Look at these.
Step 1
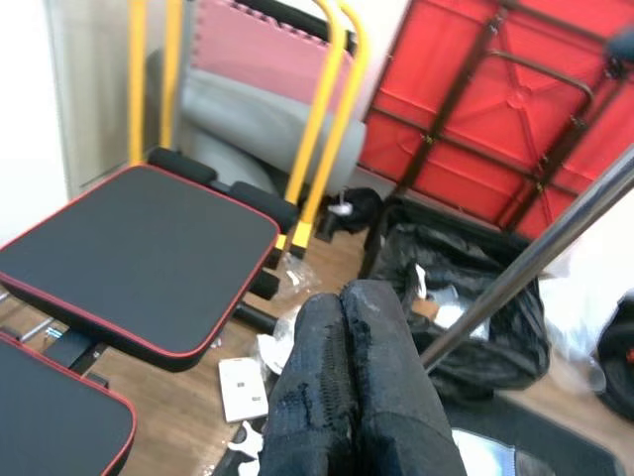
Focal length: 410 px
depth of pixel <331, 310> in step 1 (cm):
8
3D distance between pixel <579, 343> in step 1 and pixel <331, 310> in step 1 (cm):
136
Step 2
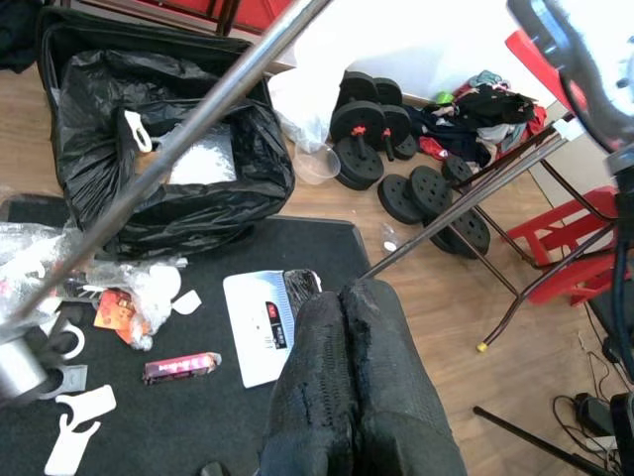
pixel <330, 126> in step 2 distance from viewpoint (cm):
125
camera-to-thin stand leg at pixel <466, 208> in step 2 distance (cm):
63
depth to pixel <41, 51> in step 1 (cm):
75
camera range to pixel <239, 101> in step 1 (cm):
106
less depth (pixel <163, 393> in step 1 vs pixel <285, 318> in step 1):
pixel <163, 393> in step 1
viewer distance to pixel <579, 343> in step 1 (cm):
118
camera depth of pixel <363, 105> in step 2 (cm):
124
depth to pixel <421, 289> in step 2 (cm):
122
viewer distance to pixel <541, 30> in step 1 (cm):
103
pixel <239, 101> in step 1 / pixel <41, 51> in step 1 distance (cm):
44
